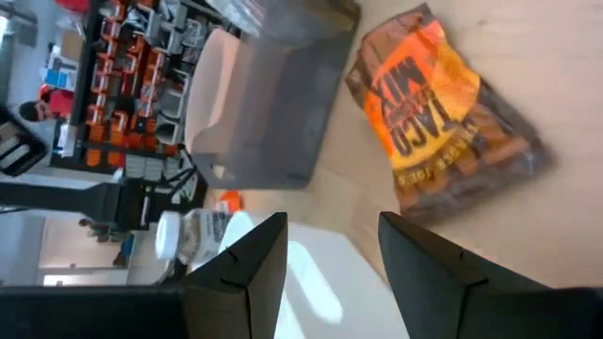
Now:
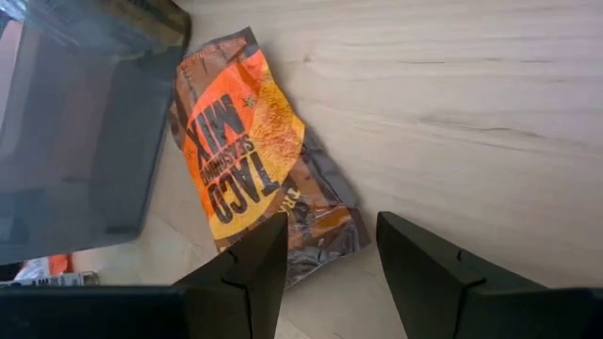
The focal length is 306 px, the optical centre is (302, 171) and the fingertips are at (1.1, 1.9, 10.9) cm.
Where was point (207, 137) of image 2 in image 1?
[392, 90]
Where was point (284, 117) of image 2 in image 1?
[460, 71]
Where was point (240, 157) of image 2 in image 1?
[423, 103]
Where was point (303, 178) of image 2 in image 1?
[481, 117]
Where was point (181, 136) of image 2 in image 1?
[363, 94]
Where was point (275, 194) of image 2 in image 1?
[454, 130]
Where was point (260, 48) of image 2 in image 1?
[436, 19]
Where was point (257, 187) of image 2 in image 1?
[438, 126]
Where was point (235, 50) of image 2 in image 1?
[413, 22]
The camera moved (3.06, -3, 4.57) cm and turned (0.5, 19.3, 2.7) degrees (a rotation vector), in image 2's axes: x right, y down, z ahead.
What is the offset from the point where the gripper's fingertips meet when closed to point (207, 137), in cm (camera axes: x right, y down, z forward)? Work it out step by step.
Same point in image 1: (392, 90)
Lens distortion: small
Corrected for the turn = (392, 90) rotated by (-0.5, -19.3, -2.7) degrees = (283, 94)
Parallax in x = 283 - 207 = 76 px
Pixels from centre = 283 - 302 = -19 px
Depth = (focal length * move right - pixels from centre * move ahead) / parallax = (306 * 3.06 - (-19) * 4.57) / 76 = (936.36 - (-86.83)) / 76 = 1023.19 / 76 = 13.5 cm
Right of the camera = (x - centre x) * depth / focal length = (207 - 302) * 13.5 / 306 = -4.2 cm
Down from the camera = (y - centre y) * depth / focal length = (137 - 171) * 13.5 / 306 = -1.5 cm
Offset = (right, down, depth) - fingertips = (-4.2, -1.5, 13.5) - (1.1, 1.9, 10.9) = (-5.3, -3.4, 2.6) cm
Would the fingertips close on that exact spot? no
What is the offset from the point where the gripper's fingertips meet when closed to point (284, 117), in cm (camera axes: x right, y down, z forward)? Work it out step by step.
Same point in image 1: (460, 71)
Lens distortion: small
Corrected for the turn = (460, 71) rotated by (-0.5, -19.3, -2.7) degrees = (341, 80)
Parallax in x = 341 - 284 = 57 px
Pixels from centre = 341 - 302 = 39 px
Depth = (focal length * move right - pixels from centre * move ahead) / parallax = (306 * 3.06 - 39 * 4.57) / 57 = (936.36 - 178.23) / 57 = 758.13 / 57 = 13.3 cm
Right of the camera = (x - centre x) * depth / focal length = (284 - 302) * 13.3 / 306 = -0.8 cm
Down from the camera = (y - centre y) * depth / focal length = (117 - 171) * 13.3 / 306 = -2.3 cm
Offset = (right, down, depth) - fingertips = (-0.8, -2.3, 13.3) - (1.1, 1.9, 10.9) = (-1.9, -4.2, 2.4) cm
Would the fingertips close on that exact spot? no
